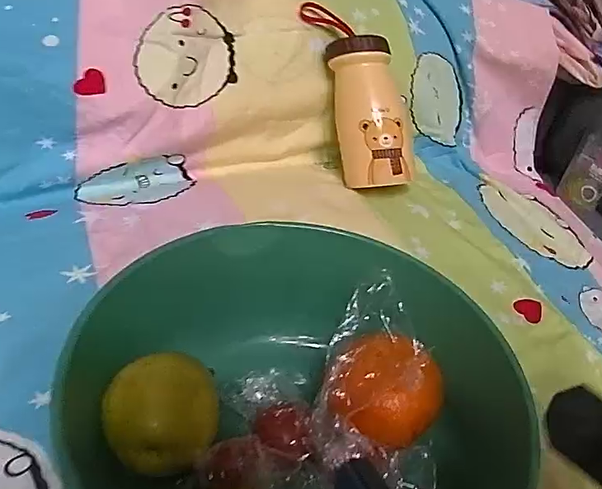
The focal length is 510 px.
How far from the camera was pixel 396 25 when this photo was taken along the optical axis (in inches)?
20.30

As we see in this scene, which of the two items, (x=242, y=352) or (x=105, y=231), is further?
(x=105, y=231)

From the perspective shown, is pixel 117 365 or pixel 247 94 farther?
pixel 247 94

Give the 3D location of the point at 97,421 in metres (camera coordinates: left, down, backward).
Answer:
(0.087, 0.077, -0.197)

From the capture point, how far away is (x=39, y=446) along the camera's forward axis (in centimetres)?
21.3

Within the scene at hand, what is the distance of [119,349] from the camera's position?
21.8 cm

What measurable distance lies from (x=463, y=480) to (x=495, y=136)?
20.17 inches

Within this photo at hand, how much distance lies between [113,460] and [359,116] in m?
0.352

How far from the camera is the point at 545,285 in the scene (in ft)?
1.419

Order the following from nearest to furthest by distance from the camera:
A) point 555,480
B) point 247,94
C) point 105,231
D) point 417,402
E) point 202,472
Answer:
point 202,472 → point 417,402 → point 555,480 → point 105,231 → point 247,94

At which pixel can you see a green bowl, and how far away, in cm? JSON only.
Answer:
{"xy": [219, 276], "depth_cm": 26.4}

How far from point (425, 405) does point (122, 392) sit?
145 millimetres

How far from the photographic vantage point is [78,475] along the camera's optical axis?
14.5cm

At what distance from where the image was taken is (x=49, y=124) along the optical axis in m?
0.376

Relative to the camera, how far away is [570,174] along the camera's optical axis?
2.108ft

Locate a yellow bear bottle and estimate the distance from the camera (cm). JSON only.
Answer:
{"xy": [368, 115], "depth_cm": 44.2}

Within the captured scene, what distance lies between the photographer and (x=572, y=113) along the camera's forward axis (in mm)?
699

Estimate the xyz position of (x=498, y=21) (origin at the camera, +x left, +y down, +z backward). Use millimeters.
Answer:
(-262, -281, -561)

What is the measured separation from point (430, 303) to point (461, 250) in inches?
7.28
